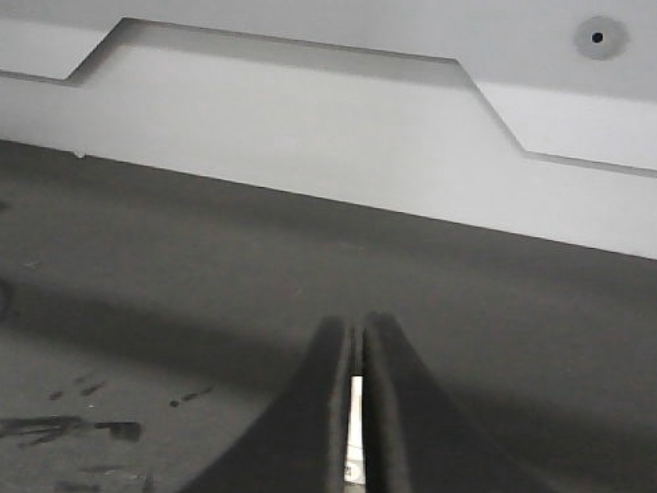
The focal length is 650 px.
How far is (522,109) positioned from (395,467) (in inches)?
32.76

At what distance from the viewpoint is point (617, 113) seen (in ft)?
2.637

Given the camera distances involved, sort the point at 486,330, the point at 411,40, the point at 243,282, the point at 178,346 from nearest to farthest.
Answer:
the point at 178,346
the point at 486,330
the point at 243,282
the point at 411,40

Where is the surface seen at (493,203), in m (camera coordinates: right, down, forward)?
(0.237, -0.061, 0.923)

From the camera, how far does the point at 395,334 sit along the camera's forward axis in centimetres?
11.8

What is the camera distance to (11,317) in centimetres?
64.4

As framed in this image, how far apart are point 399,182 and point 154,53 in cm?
42.6

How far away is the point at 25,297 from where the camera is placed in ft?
2.228

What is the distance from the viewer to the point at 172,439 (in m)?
0.502

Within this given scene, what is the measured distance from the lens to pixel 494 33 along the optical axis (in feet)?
2.674

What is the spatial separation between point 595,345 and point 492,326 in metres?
0.104

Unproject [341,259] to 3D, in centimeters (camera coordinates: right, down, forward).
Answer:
(1.7, 1.5, 81.0)

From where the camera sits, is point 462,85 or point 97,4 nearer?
point 462,85

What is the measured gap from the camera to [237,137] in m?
1.018

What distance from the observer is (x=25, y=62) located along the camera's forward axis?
3.519ft

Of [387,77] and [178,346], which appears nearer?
[178,346]

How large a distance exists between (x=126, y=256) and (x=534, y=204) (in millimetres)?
543

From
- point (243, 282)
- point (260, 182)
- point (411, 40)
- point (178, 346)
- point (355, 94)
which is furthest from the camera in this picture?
point (260, 182)

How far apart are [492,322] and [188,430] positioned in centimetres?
33.5

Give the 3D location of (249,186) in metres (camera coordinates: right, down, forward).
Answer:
(-0.123, -0.096, 1.037)

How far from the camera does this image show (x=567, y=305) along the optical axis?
2.421 feet

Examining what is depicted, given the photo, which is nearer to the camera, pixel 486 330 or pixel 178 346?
pixel 178 346

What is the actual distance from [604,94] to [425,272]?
319 millimetres
